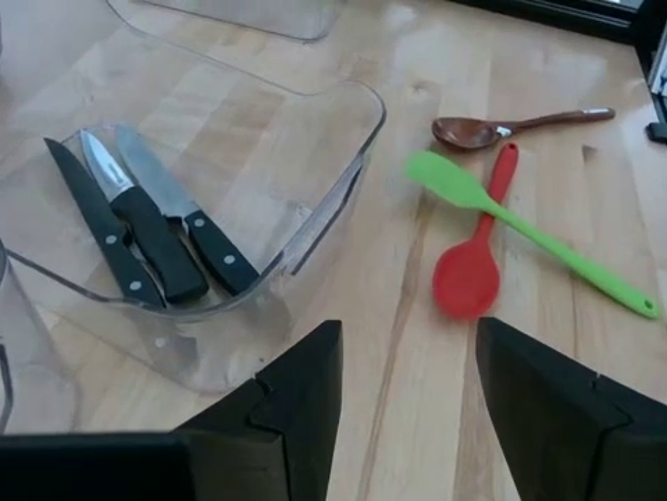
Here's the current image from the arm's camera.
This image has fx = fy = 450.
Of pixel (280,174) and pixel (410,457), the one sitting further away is pixel (280,174).
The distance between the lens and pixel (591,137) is 408 mm.
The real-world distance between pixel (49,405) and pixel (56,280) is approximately 74 mm.
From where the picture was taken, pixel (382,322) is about 266 mm away.
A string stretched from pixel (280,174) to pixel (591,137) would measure 295 mm.
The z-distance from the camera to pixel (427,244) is 308 mm.
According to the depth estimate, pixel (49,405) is 223 mm from the camera.
